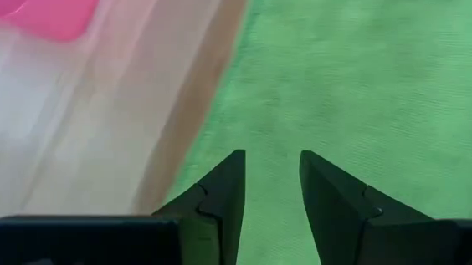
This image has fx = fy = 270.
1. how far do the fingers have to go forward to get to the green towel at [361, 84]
6.5 centimeters
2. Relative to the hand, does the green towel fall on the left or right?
Right
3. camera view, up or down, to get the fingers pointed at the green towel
Up
